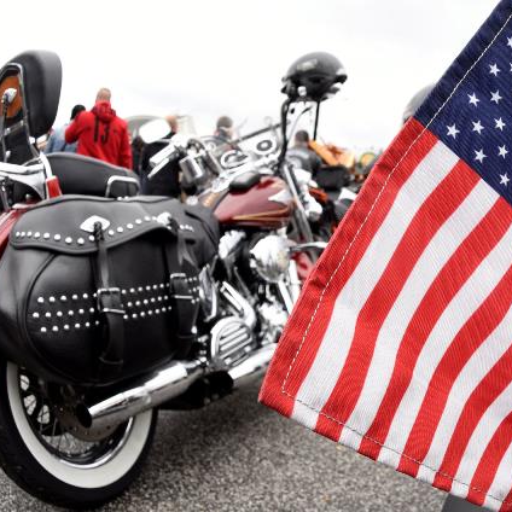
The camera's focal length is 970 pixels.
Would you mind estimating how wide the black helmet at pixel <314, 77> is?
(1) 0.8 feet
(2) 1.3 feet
1
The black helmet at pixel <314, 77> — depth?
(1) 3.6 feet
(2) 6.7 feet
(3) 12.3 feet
3
